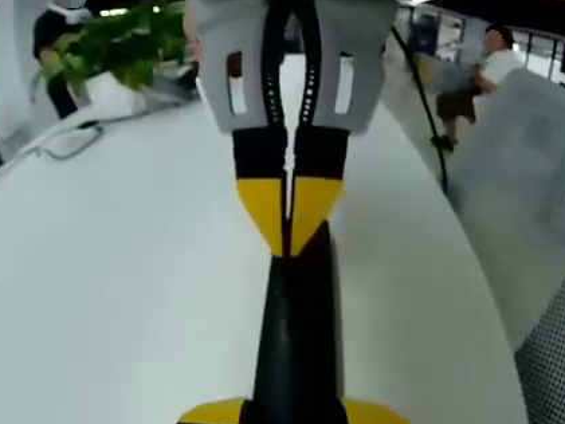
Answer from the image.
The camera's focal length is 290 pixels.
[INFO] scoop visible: No
[INFO] estimated 3D distance, the black remote control located at (293, 354) to the spot at pixel (235, 395) (centimeters): 3.6
[INFO] pixel of the white bench: (67, 314)
